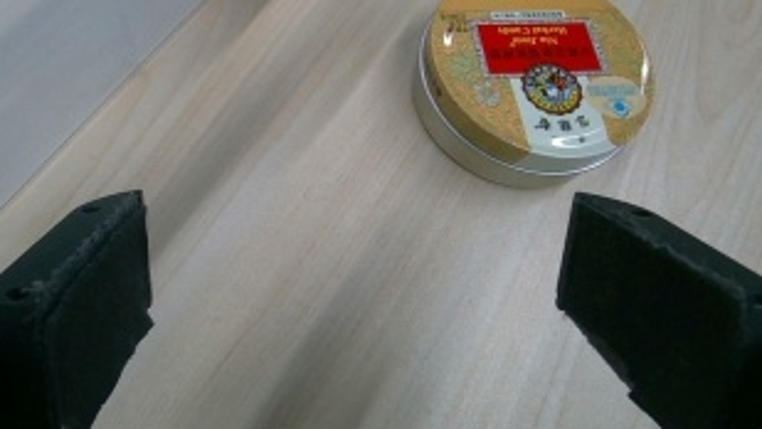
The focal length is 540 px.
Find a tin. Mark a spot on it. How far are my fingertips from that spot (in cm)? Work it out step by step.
Where the fingertips would meet: pixel (356, 218), depth ≈ 11.2 cm
Tin: pixel (531, 77), depth ≈ 15.7 cm
Ahead = object depth - fingertip depth = 15.7 - 11.2 = 4.5 cm
Right of the fingertips ≈ 5.6 cm
Down from the fingertips ≈ -3.9 cm
Straight-line distance = √(ahead² + right² + down²) = √(4.5² + 5.6² + (-3.9)²) = 8.2 cm
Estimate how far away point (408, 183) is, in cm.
16.7
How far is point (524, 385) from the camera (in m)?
0.147
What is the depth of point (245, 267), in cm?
15.2
